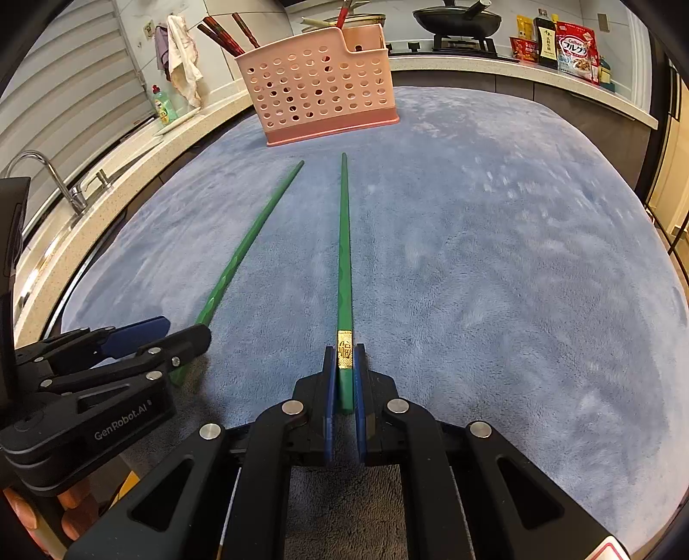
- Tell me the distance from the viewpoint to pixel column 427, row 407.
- 104 millimetres
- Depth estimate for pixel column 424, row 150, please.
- 234 millimetres
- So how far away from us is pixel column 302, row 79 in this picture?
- 246 millimetres
